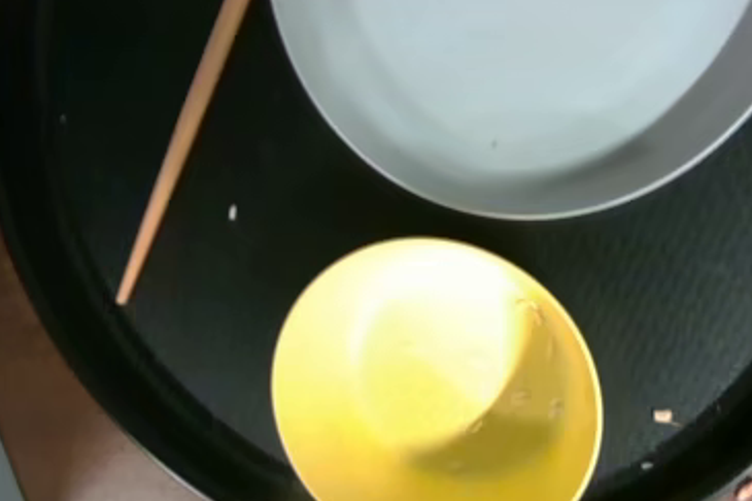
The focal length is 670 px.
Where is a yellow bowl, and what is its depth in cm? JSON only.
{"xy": [439, 403], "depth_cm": 28.4}
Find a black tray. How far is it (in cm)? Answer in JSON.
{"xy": [674, 271], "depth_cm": 25.2}
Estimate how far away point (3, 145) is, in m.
0.295
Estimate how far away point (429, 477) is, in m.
0.284
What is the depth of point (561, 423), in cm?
25.9
